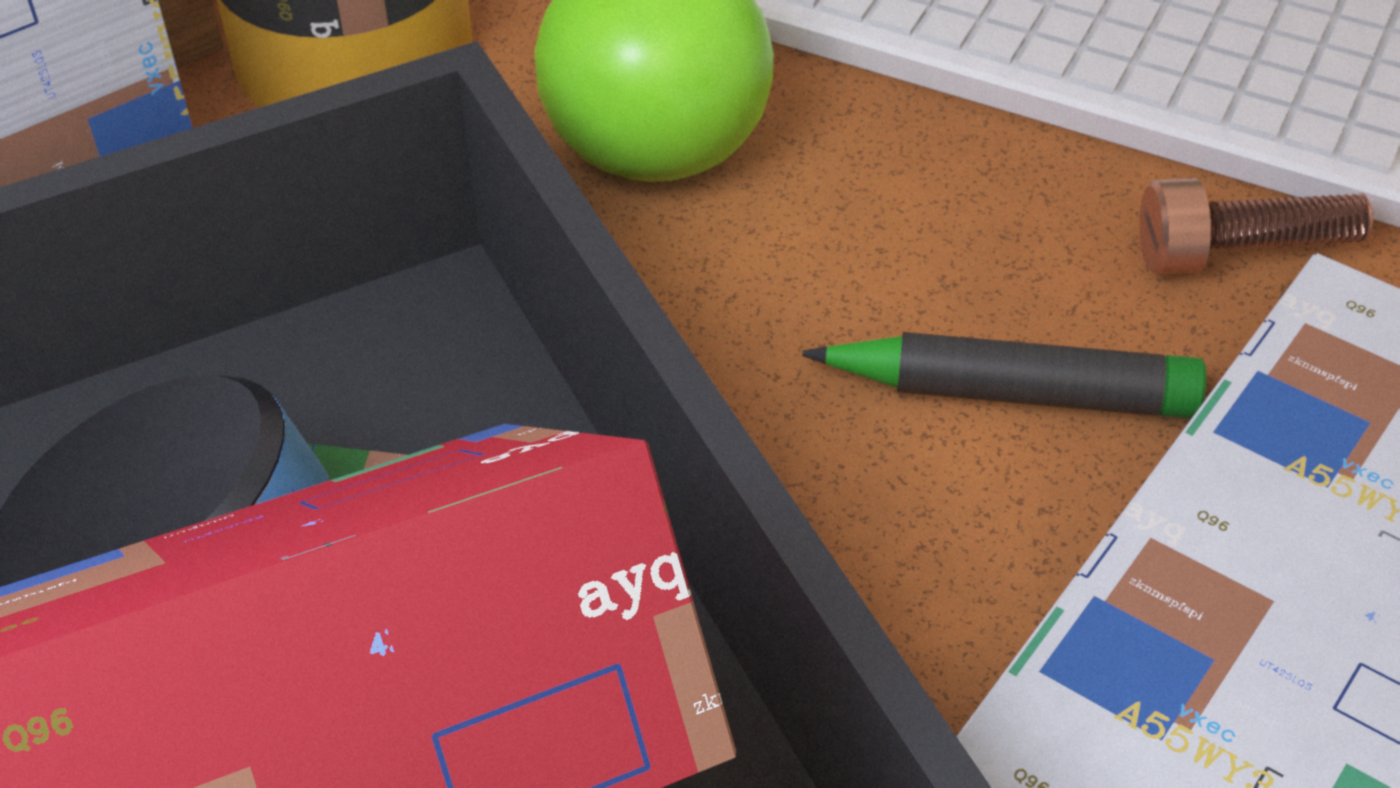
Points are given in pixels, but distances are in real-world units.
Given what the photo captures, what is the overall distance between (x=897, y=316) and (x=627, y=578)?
0.264 metres

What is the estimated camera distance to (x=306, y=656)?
33.9cm

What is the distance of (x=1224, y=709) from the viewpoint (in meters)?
0.484

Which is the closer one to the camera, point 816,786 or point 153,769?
point 153,769

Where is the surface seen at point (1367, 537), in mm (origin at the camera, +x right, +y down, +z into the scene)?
(184, 39, 520)

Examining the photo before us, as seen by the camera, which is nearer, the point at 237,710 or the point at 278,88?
the point at 237,710

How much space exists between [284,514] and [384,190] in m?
0.209

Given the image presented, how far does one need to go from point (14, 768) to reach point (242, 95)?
0.404 metres

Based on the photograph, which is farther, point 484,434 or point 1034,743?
point 1034,743

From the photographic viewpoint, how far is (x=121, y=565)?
39.4 centimetres

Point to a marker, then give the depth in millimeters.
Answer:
(1026, 373), 566 millimeters

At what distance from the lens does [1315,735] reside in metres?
0.478

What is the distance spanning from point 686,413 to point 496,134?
0.126 meters

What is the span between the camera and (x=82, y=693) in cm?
32.5

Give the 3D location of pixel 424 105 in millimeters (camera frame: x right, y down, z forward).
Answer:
(-84, -88, 576)

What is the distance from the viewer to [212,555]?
1.217 feet

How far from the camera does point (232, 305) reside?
59.5cm

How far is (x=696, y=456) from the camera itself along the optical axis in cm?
48.3
